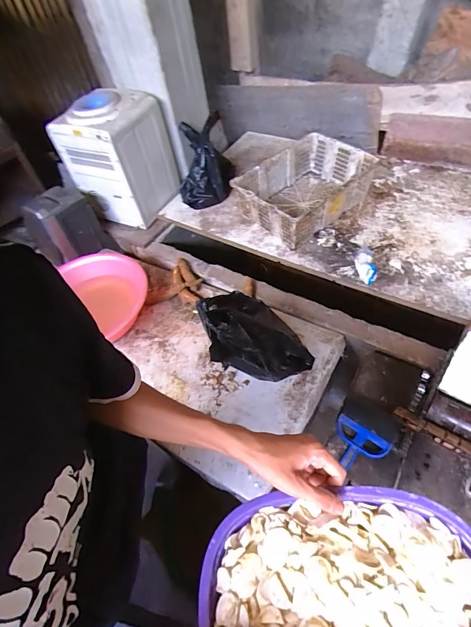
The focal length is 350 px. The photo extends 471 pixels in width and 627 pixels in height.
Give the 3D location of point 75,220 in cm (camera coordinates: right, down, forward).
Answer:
(-62.4, -36.3, 136.0)

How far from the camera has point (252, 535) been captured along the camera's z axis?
41.7cm

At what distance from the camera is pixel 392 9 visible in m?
2.03

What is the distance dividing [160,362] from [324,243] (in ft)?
2.31

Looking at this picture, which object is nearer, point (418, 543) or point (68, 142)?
point (418, 543)

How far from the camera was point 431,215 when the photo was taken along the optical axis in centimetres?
128.4

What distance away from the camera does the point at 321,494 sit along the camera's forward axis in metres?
0.39

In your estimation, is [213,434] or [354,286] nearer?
[213,434]

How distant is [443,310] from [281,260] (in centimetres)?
52.9

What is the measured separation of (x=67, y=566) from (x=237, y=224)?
1215mm

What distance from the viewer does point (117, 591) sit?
1.563ft

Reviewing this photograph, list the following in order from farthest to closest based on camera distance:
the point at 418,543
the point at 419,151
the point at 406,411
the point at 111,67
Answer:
the point at 419,151, the point at 111,67, the point at 406,411, the point at 418,543

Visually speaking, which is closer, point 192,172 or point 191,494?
point 191,494

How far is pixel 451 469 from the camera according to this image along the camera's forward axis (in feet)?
2.63

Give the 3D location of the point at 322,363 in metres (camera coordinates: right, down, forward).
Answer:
(0.252, 0.144, 1.014)

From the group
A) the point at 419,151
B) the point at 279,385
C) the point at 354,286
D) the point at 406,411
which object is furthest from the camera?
the point at 419,151

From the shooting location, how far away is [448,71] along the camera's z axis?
128.9 centimetres

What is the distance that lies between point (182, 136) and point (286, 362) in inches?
39.41

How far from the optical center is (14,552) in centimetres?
23.8

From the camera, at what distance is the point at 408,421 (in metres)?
0.67

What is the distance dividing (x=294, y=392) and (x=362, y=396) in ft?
0.59

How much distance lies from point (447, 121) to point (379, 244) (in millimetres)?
606

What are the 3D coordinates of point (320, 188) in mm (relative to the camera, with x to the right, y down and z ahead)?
(360, -531, 1480)
